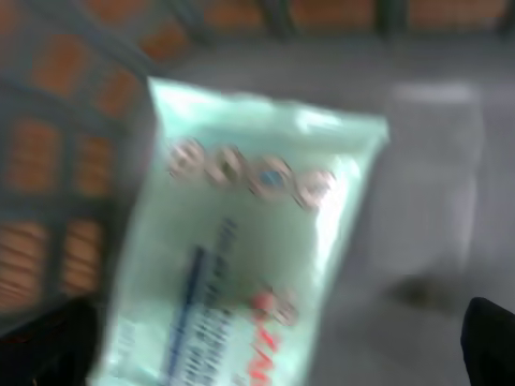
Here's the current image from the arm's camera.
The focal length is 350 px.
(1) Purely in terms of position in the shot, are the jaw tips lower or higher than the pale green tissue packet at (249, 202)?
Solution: Lower.
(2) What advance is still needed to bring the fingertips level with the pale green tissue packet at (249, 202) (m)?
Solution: 0.032m.
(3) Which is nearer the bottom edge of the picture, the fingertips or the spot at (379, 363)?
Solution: The spot at (379, 363).
